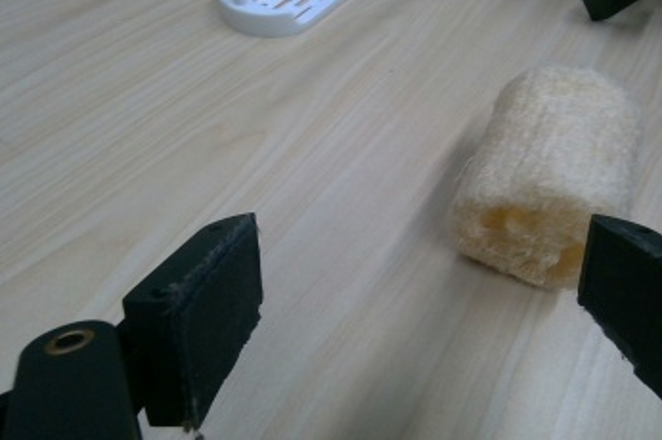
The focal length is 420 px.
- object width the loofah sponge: 5.5 cm
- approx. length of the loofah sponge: 8.6 cm
